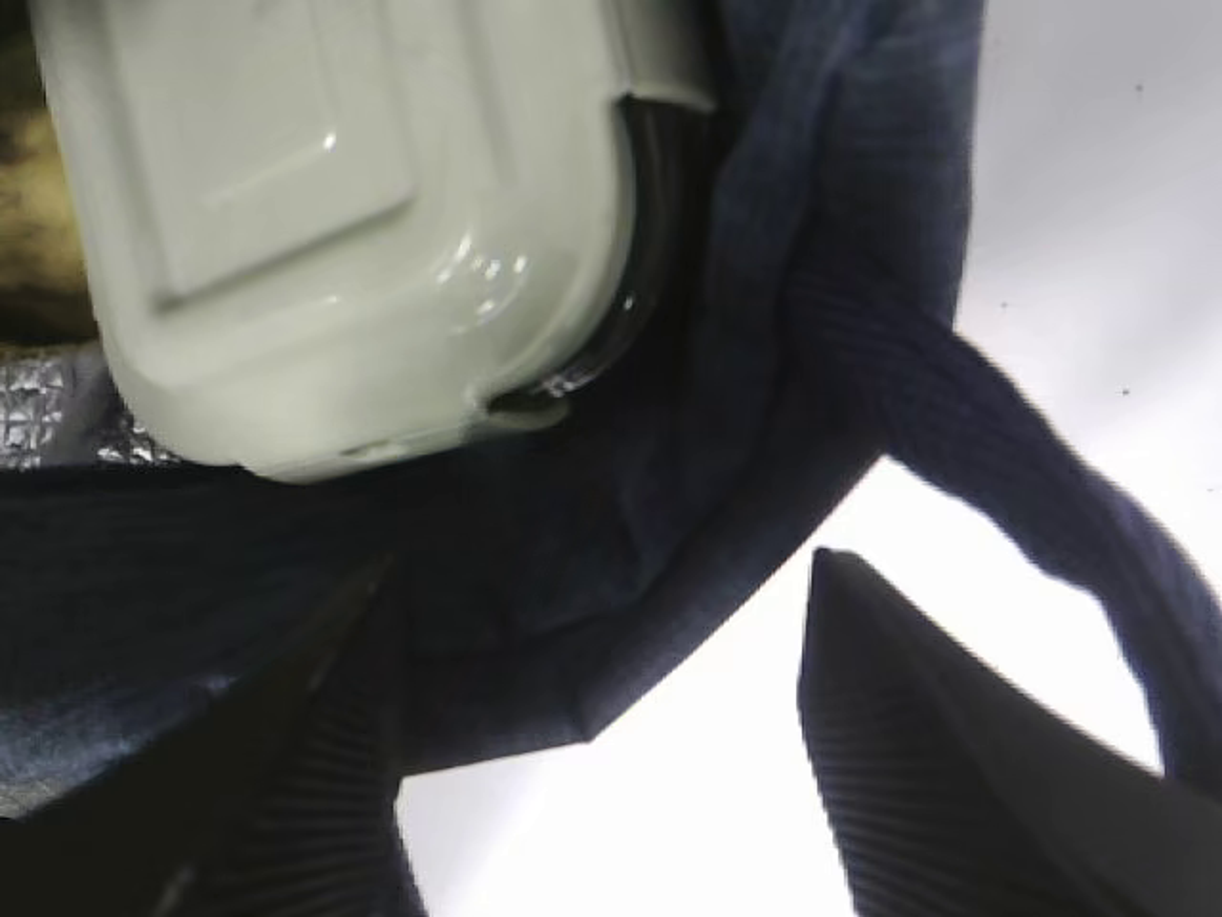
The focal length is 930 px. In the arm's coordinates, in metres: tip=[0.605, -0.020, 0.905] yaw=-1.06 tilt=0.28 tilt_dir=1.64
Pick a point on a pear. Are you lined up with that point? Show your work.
Pear: at (25, 172)
Going straight down, the gripper lands at: (649, 530)
Gap right in the picture ~ -0.114 m
Gap up in the picture ~ 0.052 m
Picture right, in the arm's axes = (cos(yaw), sin(yaw)) = (cos(-1.06), sin(-1.06)) = (0.489, -0.872)
Picture up, in the arm's axes = (-sin(yaw), cos(yaw)) = (0.872, 0.489)
Move = gap right * picture right + gap up * picture up = -0.114 * (0.489, -0.872) + 0.052 * (0.872, 0.489) = (-0.010, 0.125) m
New position = tip + move = (0.605, -0.020) + (-0.010, 0.125) = (0.595, 0.105) m
Distance to move = sqrt((-0.010)**2 + 0.125**2) = 0.125 m
Lined up (within 0.02 m)? 0.125 >= 0.02, so no
